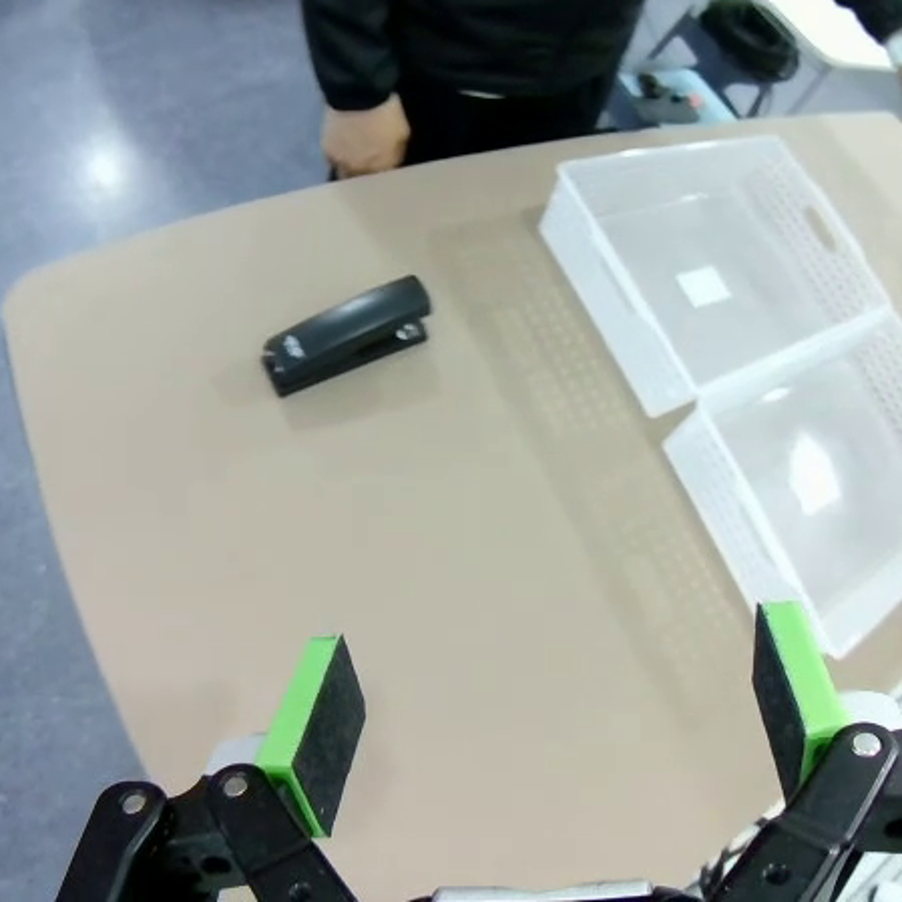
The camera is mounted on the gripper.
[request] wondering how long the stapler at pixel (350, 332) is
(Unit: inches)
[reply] roughly 4.6 inches
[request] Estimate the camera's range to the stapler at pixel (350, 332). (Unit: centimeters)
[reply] roughly 46.8 centimeters
